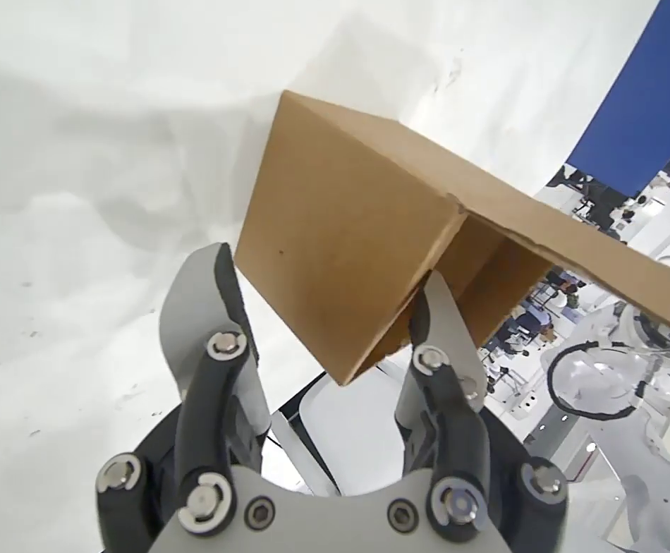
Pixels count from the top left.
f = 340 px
far object point (339, 30) vs point (183, 327)	point (339, 30)
far object point (661, 523) vs point (140, 314)	point (661, 523)
far object point (458, 55) vs point (357, 389)	point (357, 389)
